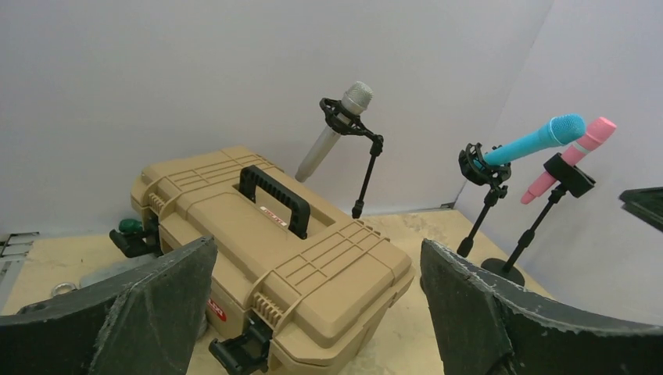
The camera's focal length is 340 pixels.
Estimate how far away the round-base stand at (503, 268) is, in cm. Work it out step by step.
True span ≈ 11.7 cm
Edge pixels: (485, 260), (524, 278)
Span in the image = √((524 − 485)² + (278 − 260)²) = 43 px
Distance = focal length × true span ÷ span in the image = 340 × 11.7 ÷ 43 = 92.5 cm
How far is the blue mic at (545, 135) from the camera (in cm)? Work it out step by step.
True span ≈ 17.0 cm
Edge pixels: (485, 154), (584, 123)
Span in the image = √((584 − 485)² + (154 − 123)²) = 104 px
Distance = focal length × true span ÷ span in the image = 340 × 17.0 ÷ 104 = 55.6 cm
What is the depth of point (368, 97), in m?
0.59
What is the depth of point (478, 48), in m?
0.83
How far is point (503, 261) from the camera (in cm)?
89.8
